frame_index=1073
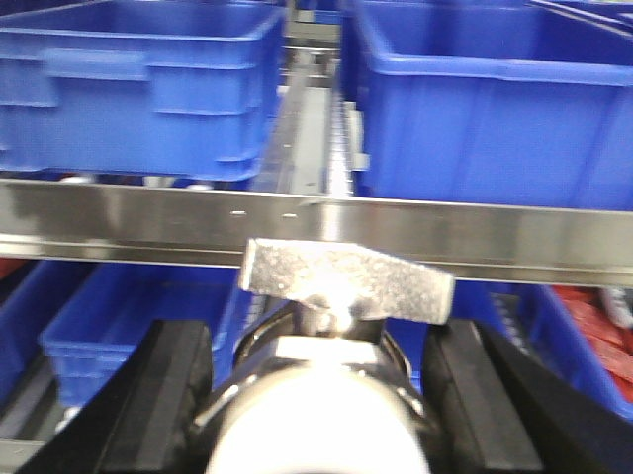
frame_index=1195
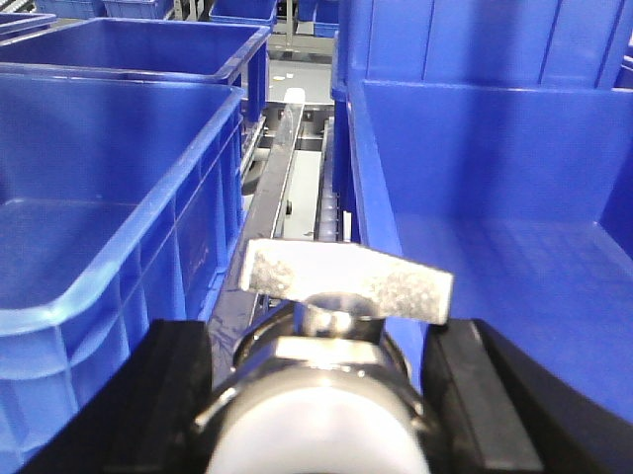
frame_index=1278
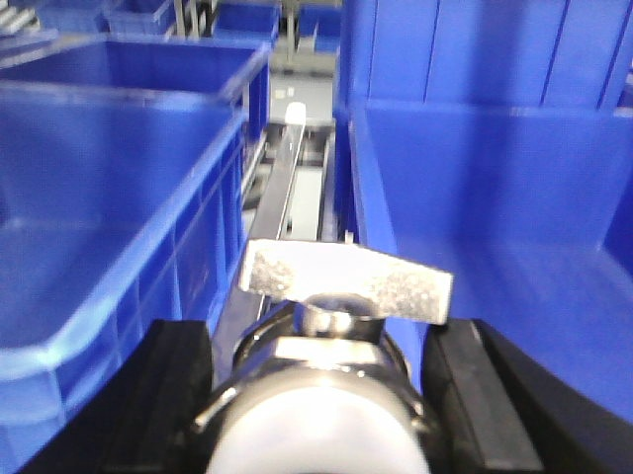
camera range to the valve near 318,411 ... 8.2 cm.
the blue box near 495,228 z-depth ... 60.1 cm.
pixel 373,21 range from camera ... 53.4 cm.
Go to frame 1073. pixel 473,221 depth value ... 54.9 cm.
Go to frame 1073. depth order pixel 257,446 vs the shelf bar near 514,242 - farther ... The shelf bar near 514,242.
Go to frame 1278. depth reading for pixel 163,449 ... 7.2 cm.
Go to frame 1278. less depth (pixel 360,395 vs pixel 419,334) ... Pixel 360,395.
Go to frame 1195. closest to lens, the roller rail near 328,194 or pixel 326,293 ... Pixel 326,293.
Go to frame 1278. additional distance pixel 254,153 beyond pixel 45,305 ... 50.8 cm.
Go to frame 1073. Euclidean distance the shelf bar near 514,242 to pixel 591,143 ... 13.0 cm.
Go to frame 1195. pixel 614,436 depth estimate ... 6.8 cm.
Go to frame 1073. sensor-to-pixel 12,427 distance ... 90.1 cm.
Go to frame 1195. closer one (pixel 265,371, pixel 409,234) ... Pixel 265,371.
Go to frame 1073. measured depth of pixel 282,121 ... 80.5 cm.
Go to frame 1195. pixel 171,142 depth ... 58.3 cm.
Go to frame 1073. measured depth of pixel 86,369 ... 86.9 cm.
